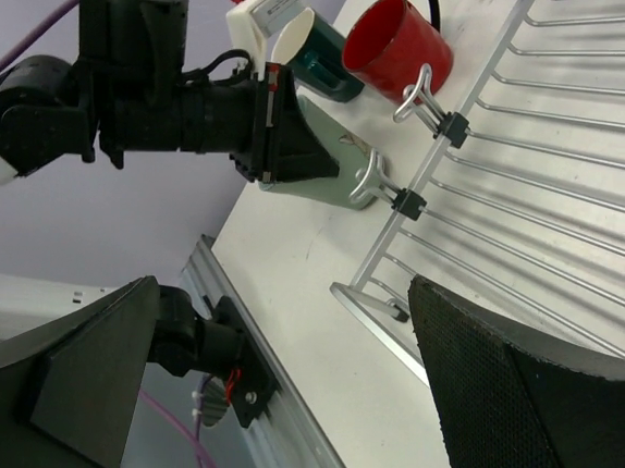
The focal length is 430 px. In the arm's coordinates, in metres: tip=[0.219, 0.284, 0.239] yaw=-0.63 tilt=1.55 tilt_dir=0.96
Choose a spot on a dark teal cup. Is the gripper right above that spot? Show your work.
Dark teal cup: at (319, 59)
Spot straight below the gripper: (570, 393)
Gap right in the picture ≈ -0.092 m
Gap up in the picture ≈ 0.389 m
Picture right, in the arm's axes = (cos(yaw), sin(yaw)) = (cos(-0.63), sin(-0.63)) = (0.808, -0.589)
Picture up, in the arm's axes = (-sin(yaw), cos(yaw)) = (0.589, 0.808)
Move = gap right · picture right + gap up · picture up = -0.092 · (0.808, -0.589) + 0.389 · (0.589, 0.808) = (0.155, 0.369) m
Goal = tip + move = (0.219, 0.284) + (0.155, 0.369) = (0.374, 0.653) m
Length of the move = √(0.155² + 0.369²) = 0.400 m
Lined up (within 0.02 m)? 0.400 ≥ 0.02, so no
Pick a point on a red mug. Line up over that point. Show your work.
Red mug: at (396, 48)
Spot straight below the gripper: (570, 393)
Gap right in the picture ≈ -0.001 m
Gap up in the picture ≈ 0.304 m
Picture right, in the arm's axes = (cos(yaw), sin(yaw)) = (cos(-0.63), sin(-0.63)) = (0.808, -0.589)
Picture up, in the arm's axes = (-sin(yaw), cos(yaw)) = (0.589, 0.808)
Move = gap right · picture right + gap up · picture up = -0.001 · (0.808, -0.589) + 0.304 · (0.589, 0.808) = (0.178, 0.246) m
Goal = tip + move = (0.219, 0.284) + (0.178, 0.246) = (0.397, 0.530) m
Length of the move = √(0.178² + 0.246²) = 0.304 m
Lined up to begin with (within 0.02 m)? 0.304 ≥ 0.02, so no
